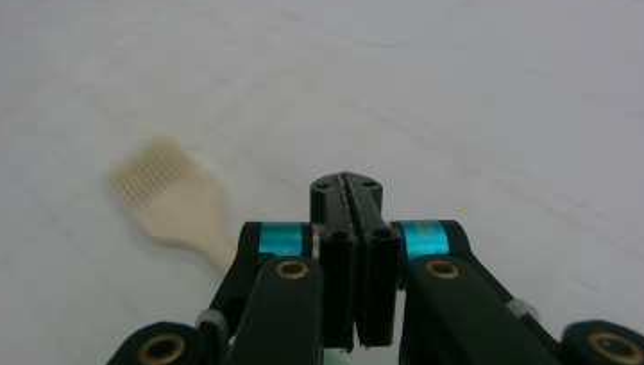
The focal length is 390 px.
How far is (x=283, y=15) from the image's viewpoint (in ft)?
0.692

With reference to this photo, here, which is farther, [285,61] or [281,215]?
[285,61]

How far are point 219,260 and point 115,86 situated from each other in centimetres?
11.5

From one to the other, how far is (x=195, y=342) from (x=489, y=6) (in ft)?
0.692

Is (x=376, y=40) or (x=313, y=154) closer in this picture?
(x=313, y=154)

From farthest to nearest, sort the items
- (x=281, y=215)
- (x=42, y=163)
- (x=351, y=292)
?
(x=42, y=163)
(x=281, y=215)
(x=351, y=292)

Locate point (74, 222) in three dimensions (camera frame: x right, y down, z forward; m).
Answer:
(-0.099, 0.016, 0.149)

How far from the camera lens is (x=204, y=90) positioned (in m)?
0.184

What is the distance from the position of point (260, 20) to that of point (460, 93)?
0.112 metres

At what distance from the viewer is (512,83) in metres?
0.172

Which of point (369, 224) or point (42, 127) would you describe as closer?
point (369, 224)

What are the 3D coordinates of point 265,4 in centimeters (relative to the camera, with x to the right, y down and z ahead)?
(-3.2, -9.9, 21.8)

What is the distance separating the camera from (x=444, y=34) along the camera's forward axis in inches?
7.56

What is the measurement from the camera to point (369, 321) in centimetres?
7.6

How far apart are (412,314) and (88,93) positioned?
0.630ft

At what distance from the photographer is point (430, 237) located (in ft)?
0.271

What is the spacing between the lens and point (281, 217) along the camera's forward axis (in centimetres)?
14.4

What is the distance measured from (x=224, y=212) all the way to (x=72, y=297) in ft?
0.202

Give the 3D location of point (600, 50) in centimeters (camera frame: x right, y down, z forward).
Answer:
(12.3, -5.8, 17.9)

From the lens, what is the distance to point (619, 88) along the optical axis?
0.166m

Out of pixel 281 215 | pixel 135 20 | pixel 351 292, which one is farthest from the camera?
pixel 135 20

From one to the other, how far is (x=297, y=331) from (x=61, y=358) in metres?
0.113

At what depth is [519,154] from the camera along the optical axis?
0.152m
